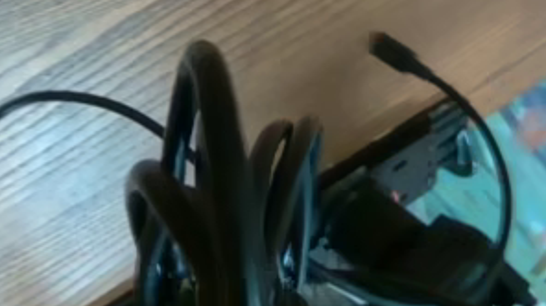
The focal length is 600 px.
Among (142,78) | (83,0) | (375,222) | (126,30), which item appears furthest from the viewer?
(375,222)

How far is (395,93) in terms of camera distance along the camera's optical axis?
50.4cm

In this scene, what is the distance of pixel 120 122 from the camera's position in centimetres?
36.4

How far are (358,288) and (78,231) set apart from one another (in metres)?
0.187

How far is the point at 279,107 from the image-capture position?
0.436 meters

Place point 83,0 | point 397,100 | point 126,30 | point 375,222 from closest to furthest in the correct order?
point 83,0
point 126,30
point 375,222
point 397,100

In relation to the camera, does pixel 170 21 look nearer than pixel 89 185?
Yes

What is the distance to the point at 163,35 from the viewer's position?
0.351m

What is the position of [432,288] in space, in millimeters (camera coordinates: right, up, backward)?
(100, -85, -386)

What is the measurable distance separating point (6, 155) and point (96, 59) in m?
0.074

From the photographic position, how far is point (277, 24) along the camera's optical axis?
0.397 metres

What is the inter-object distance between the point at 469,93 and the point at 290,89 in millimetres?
220

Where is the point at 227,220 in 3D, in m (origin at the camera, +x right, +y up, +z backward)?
(-0.006, -0.009, -0.080)

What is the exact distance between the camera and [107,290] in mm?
428

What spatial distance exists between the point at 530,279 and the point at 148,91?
117.7cm

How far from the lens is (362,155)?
0.507 m

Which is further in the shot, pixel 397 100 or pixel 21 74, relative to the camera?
pixel 397 100

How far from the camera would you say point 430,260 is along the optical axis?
0.398 meters

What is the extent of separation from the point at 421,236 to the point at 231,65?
174 mm

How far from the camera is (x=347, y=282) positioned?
0.417m

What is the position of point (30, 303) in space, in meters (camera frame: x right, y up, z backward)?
(-0.159, -0.098, -0.393)

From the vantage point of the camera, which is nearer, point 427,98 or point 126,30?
point 126,30

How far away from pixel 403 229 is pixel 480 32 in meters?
0.208
